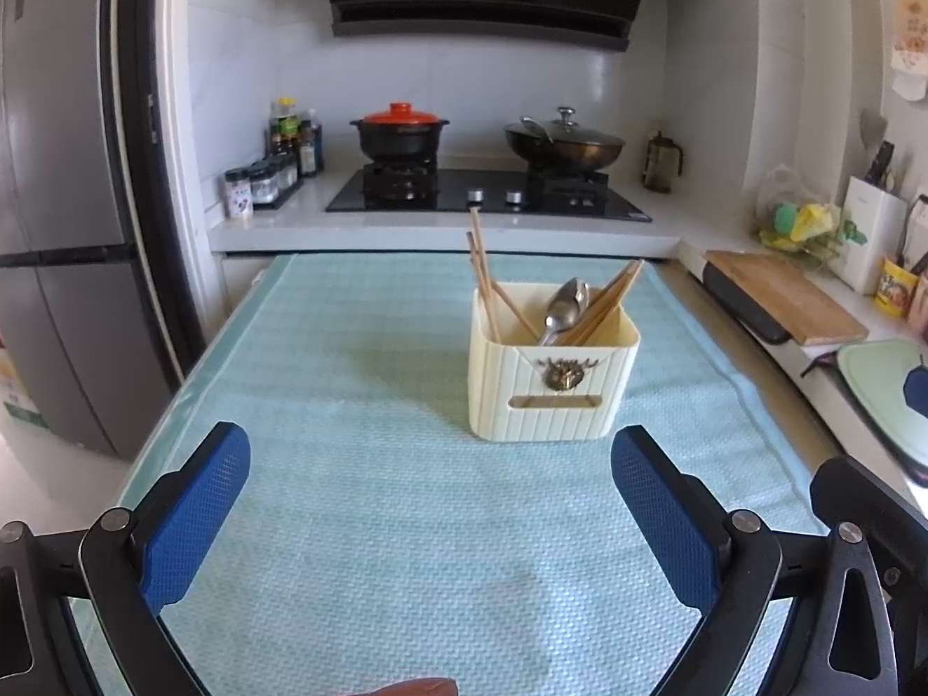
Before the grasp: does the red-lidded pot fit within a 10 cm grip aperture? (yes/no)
no
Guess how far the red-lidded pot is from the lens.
approx. 96.8 cm
